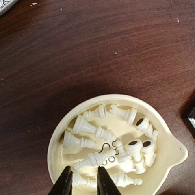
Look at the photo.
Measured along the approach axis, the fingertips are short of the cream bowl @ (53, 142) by 3.3 centimeters.
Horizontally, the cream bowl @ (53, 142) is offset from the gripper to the left.
